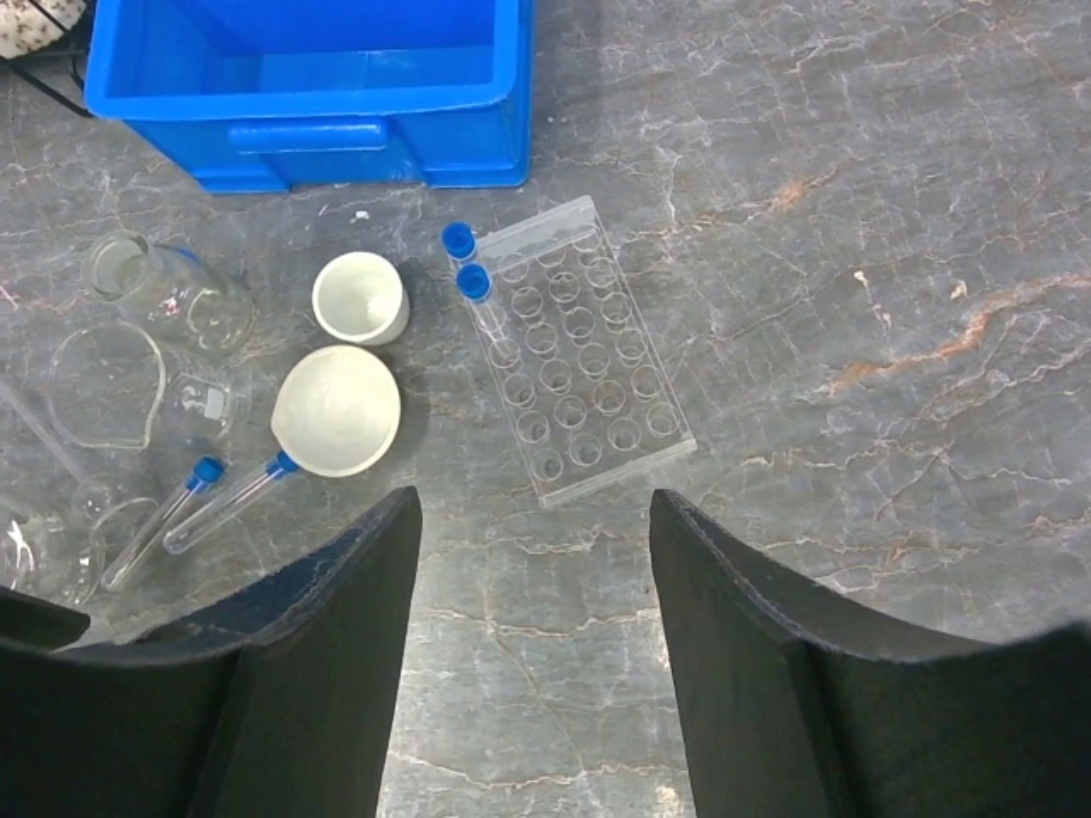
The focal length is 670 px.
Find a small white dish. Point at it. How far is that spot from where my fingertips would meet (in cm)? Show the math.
Where the fingertips would meet: pixel (533, 503), depth ≈ 14.9 cm
Small white dish: pixel (360, 295), depth ≈ 34.7 cm
Forward = object depth - fingertip depth = 34.7 - 14.9 = 19.8 cm
Right of the fingertips ≈ -9.3 cm
Down from the fingertips ≈ -8.1 cm
Distance = √(forward² + right² + down²) = √(19.8² + (-9.3)² + (-8.1)²) = 23.3 cm
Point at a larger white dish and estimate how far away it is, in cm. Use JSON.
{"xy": [338, 409], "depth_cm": 33.7}
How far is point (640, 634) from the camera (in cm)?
31.8
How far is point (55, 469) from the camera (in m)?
0.36
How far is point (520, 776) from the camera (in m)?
0.31
